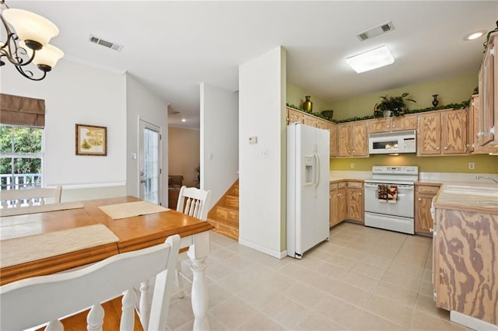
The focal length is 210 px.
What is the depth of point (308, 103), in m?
3.96
